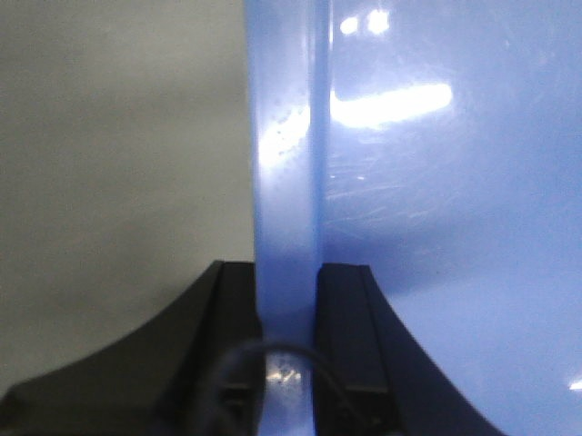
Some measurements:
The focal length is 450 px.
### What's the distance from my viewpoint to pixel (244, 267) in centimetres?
10.7

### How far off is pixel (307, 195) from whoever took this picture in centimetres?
9.3

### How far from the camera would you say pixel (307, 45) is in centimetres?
8.5

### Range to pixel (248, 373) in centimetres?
8.3

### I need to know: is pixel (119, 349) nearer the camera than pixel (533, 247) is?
yes

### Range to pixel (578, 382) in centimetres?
15.3

